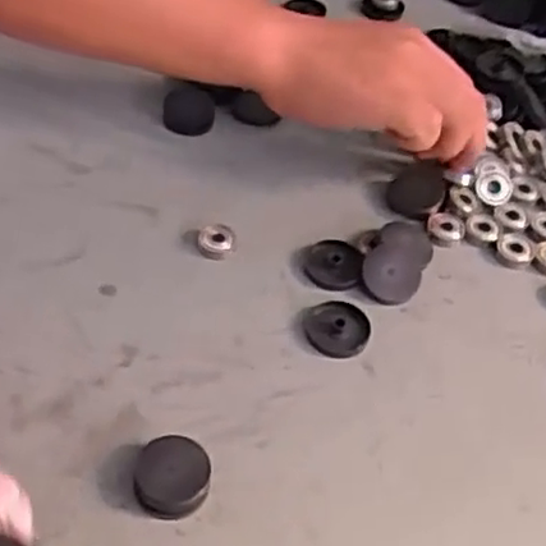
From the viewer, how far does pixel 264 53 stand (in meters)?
0.442

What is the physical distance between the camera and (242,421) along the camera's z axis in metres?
0.392

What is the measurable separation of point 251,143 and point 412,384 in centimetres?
19.2

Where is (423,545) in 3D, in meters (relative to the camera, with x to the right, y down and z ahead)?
(0.065, 0.118, 0.362)

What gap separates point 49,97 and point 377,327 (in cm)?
26.0

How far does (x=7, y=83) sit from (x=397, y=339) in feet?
0.982

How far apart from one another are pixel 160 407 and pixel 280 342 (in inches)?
2.82

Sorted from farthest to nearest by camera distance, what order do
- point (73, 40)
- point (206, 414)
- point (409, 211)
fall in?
point (409, 211), point (73, 40), point (206, 414)

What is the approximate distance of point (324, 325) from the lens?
1.408 feet

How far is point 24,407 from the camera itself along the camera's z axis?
0.386 m

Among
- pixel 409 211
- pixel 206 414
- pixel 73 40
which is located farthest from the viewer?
pixel 409 211

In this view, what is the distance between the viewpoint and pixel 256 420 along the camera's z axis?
1.289 ft

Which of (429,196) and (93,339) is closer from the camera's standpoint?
(93,339)

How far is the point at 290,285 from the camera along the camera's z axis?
44.7 centimetres

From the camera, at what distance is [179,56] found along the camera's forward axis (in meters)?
0.437

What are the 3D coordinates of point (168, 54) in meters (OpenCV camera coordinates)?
(-0.057, -0.119, 0.438)

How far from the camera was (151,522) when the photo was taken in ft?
1.169

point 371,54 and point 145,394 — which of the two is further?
point 371,54

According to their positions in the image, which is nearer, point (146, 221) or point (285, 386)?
point (285, 386)

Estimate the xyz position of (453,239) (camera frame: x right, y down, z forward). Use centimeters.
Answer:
(10.5, -2.0, 47.8)

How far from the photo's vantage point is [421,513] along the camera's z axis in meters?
0.372

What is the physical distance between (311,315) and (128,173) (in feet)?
0.484

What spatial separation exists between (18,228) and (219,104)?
0.161 metres
